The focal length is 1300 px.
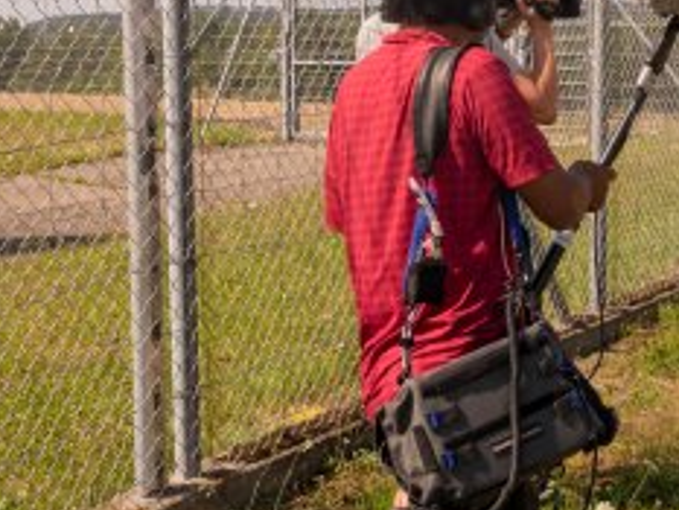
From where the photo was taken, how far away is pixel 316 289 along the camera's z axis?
22.0 ft

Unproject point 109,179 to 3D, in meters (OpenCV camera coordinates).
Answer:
(-0.73, -0.25, 4.39)

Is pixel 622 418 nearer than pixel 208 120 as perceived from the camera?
No

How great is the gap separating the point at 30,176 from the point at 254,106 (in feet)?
2.41

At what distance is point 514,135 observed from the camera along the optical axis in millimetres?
2344

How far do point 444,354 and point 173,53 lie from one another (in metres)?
1.61

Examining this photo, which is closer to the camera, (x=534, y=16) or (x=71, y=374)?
(x=534, y=16)

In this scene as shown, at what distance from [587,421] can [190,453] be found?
186 cm

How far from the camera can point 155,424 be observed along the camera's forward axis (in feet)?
13.2

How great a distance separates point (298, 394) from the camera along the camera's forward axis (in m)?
5.03

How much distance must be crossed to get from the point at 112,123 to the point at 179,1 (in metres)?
0.42

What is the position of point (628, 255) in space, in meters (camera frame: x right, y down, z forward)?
(1.57, 0.00, 6.93)

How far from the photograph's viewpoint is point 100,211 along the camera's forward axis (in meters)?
5.00

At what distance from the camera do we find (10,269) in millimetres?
6505

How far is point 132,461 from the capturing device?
14.2 ft

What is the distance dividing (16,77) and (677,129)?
483cm

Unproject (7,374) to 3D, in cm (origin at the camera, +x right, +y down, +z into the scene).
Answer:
(-137, 50, 578)

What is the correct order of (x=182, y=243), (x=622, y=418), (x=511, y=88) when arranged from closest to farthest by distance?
(x=511, y=88)
(x=182, y=243)
(x=622, y=418)

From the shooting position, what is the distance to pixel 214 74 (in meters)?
4.03

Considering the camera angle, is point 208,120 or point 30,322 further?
point 30,322

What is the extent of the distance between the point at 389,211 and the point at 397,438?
428 millimetres

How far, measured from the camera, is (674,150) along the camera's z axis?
24.8ft

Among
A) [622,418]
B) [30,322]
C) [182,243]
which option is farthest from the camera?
[30,322]
